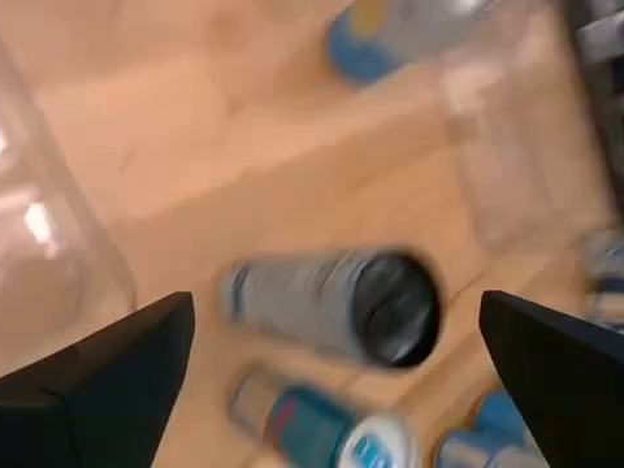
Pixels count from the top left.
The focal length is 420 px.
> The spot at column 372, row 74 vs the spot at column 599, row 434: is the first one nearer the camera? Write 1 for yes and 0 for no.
0
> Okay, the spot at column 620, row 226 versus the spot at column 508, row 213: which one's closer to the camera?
the spot at column 508, row 213
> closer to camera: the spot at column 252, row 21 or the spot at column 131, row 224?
the spot at column 131, row 224
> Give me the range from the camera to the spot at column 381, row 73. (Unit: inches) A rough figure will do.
14 in
